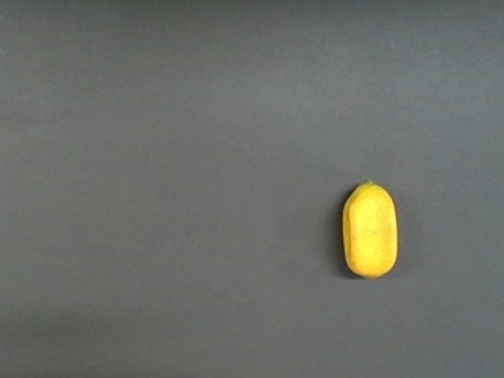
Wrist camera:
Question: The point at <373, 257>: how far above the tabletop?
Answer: It's 5.1 cm up.

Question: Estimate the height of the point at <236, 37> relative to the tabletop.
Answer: It's 0.0 cm up.

